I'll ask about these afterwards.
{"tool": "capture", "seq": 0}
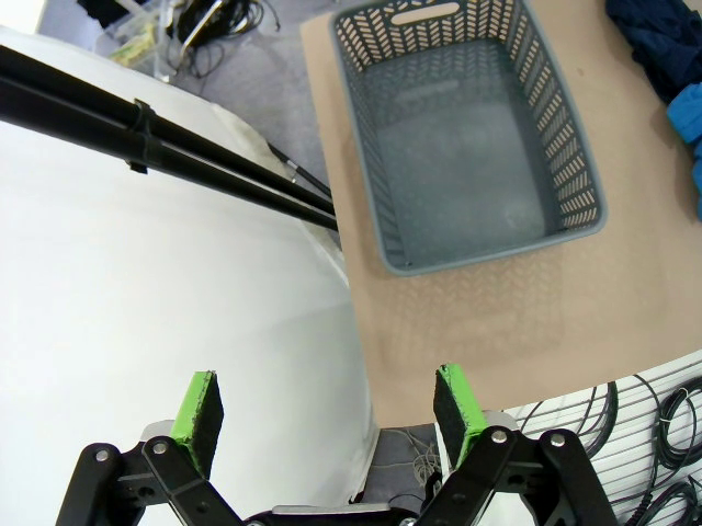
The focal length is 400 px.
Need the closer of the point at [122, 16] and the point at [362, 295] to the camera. the point at [362, 295]
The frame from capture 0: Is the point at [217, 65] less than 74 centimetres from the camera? no
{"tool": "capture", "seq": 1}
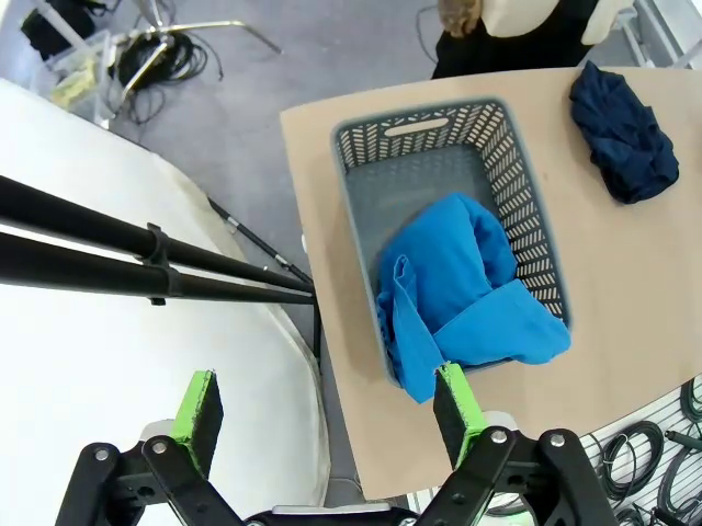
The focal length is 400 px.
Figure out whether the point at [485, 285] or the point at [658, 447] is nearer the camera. the point at [485, 285]
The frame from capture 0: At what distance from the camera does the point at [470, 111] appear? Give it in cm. about 46.3 centimetres
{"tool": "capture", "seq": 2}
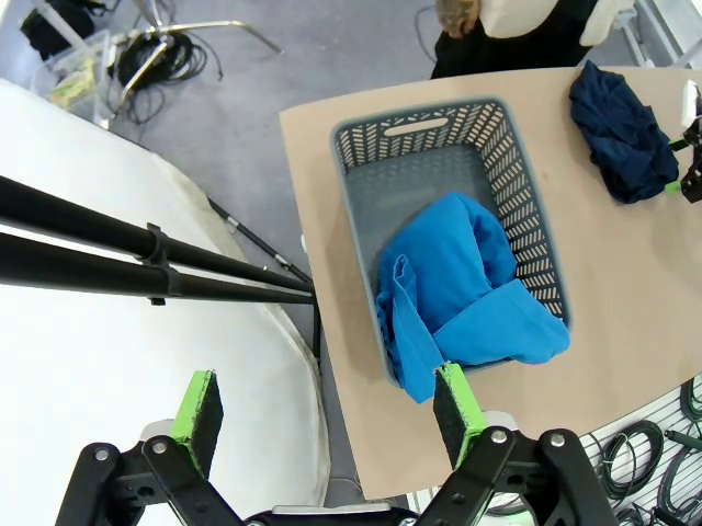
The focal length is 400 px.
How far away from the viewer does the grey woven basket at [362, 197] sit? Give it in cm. about 54.9 centimetres
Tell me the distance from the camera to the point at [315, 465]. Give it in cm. about 124.3 centimetres
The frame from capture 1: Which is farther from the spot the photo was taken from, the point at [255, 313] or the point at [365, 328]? the point at [255, 313]
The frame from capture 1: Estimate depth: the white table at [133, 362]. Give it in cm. about 56.4 centimetres
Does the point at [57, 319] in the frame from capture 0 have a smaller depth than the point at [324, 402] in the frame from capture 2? yes
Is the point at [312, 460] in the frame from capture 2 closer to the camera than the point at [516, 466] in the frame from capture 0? no
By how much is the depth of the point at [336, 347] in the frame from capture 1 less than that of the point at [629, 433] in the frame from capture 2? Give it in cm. 9.0 centimetres
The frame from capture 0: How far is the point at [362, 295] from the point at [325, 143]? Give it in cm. about 20.9 centimetres
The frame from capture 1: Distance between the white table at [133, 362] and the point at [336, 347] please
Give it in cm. about 33.5 centimetres
